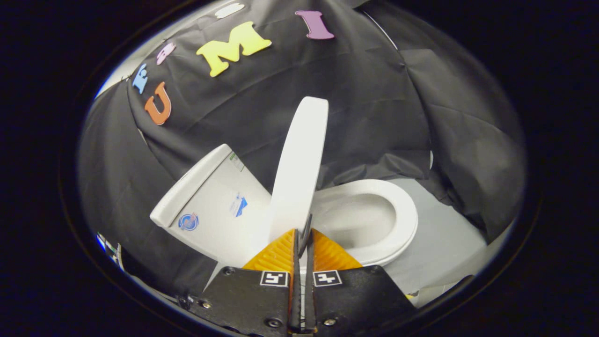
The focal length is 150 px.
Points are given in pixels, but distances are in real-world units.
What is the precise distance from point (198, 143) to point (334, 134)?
0.914 m

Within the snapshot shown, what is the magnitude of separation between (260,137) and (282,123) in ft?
0.557

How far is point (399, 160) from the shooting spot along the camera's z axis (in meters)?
0.833

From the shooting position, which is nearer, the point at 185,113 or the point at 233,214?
the point at 233,214

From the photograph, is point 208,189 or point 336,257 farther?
point 208,189

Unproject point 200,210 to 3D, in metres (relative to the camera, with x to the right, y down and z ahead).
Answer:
(-0.252, 0.112, 0.293)

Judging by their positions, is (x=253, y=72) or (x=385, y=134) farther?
(x=385, y=134)

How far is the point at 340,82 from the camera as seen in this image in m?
0.677

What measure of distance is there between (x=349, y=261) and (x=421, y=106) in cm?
82.4

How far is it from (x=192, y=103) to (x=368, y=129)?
3.753 feet

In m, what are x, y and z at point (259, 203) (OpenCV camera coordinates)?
(-0.163, 0.138, 0.534)

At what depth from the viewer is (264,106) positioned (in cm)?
75.5

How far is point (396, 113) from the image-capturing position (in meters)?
0.690

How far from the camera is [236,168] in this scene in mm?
500

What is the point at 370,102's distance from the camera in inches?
28.66

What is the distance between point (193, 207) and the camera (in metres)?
0.275

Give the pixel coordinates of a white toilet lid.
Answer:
(300, 164)

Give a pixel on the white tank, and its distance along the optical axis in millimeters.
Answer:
(211, 206), 329 millimeters

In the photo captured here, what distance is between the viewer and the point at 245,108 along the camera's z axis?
2.458 feet
